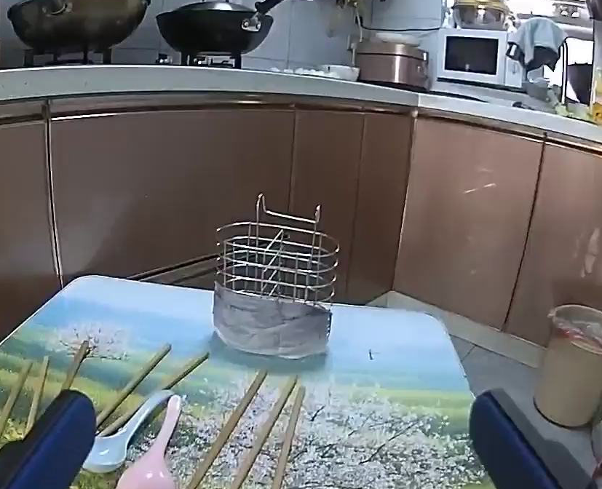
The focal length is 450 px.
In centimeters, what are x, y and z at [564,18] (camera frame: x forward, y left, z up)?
(151.9, -115.4, 99.1)

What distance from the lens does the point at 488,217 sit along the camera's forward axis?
1.33 metres

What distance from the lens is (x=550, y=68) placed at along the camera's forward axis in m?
1.40

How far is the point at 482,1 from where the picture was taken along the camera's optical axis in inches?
64.35

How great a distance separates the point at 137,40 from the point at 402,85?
1063 millimetres

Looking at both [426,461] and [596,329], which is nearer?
[426,461]

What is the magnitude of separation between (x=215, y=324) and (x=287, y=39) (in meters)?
1.45

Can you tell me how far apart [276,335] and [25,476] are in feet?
1.45

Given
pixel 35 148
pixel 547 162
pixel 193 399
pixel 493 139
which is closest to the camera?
pixel 193 399

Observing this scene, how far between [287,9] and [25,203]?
4.556 feet

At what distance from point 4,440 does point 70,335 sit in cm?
20.5

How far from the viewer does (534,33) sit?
52.37 inches

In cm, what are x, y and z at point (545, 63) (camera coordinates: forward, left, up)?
(136.3, -89.6, 66.5)

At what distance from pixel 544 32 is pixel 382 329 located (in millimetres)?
1370

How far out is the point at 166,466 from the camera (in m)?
0.34

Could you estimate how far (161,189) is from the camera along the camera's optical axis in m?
0.78

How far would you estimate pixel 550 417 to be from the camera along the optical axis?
1.06 meters

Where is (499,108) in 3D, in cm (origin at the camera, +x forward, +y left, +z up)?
(122.5, -60.7, 41.8)

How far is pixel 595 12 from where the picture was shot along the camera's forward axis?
125.2cm

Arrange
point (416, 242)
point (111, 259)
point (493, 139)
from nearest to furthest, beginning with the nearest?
point (111, 259), point (493, 139), point (416, 242)

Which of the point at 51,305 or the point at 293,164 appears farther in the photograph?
the point at 293,164

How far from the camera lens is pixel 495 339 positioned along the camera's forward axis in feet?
4.55

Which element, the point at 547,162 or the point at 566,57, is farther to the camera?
the point at 566,57
